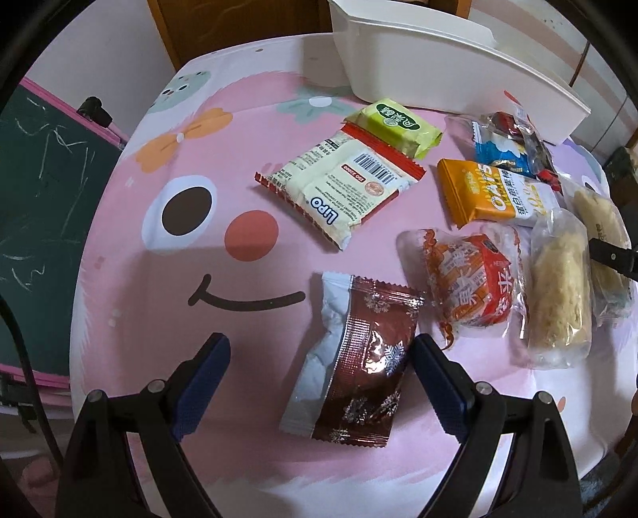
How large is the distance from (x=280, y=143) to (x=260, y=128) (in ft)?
0.102

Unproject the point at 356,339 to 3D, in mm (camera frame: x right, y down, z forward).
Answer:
(17, 31, 106)

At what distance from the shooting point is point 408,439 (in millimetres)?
99

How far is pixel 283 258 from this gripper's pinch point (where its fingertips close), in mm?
46

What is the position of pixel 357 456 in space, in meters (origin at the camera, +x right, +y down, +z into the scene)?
(0.021, 0.095, 0.097)

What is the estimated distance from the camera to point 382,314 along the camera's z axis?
10.9 cm

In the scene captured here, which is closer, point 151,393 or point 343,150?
point 151,393

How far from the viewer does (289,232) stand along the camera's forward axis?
0.141 m

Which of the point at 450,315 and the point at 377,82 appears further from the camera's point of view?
the point at 377,82

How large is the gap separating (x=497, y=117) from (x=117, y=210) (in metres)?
0.350

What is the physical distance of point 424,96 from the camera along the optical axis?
0.533 ft

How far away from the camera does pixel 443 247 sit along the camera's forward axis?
4.28 inches

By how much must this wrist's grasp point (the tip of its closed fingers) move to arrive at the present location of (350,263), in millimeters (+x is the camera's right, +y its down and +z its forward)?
(18, -39, 2)

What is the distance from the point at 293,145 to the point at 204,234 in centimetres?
9.2

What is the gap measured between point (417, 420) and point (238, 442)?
9.5 cm

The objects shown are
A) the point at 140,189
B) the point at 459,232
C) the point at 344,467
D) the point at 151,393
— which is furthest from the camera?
the point at 140,189

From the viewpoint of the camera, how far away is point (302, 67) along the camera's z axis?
22.1 cm

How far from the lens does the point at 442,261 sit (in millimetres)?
107

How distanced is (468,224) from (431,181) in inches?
1.55

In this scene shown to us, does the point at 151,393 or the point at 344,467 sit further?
the point at 344,467

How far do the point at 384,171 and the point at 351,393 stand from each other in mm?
125

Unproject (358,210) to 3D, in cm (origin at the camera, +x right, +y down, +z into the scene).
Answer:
(2.2, -3.3, 12.9)

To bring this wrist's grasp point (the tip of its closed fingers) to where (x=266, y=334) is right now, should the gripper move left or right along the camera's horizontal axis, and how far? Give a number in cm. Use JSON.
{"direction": "left", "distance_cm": 2.6}

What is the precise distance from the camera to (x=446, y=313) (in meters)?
0.101

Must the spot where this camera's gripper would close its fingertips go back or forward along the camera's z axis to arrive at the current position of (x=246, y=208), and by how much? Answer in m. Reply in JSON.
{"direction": "forward", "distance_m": 0.019}

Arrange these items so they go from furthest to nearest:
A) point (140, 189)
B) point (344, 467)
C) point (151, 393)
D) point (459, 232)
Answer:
point (140, 189) > point (459, 232) > point (344, 467) > point (151, 393)

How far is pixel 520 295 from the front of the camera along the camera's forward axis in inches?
4.57
